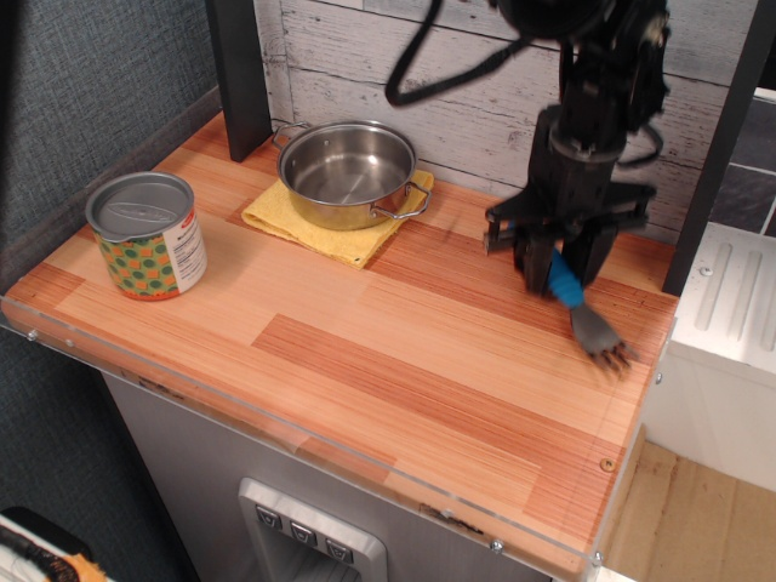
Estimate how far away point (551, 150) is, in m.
0.410
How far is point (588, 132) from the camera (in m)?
0.378
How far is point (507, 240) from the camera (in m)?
0.430
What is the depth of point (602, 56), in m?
0.383
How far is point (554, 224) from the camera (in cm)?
43.8
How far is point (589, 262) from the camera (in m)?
0.451
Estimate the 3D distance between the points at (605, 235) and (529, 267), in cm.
4.8
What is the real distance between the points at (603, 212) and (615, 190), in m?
0.014
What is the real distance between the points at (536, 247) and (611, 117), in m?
0.090
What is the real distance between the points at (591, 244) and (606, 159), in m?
0.076
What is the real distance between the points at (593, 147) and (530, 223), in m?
0.063
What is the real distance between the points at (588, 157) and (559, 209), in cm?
4.2
